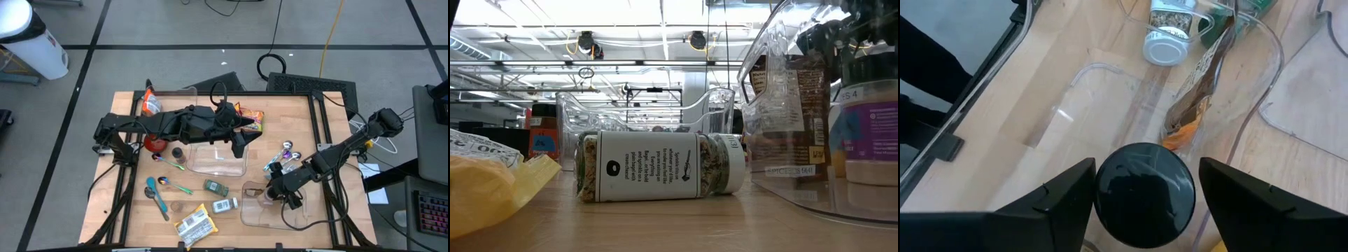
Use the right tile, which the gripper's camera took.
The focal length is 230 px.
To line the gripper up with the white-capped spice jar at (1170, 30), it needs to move 32 mm to the right.
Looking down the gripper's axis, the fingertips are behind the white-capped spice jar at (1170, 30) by 137 mm.
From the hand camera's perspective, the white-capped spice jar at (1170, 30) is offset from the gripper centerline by 67 mm up.
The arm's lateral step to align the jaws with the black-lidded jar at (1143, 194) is 3 mm to the left.
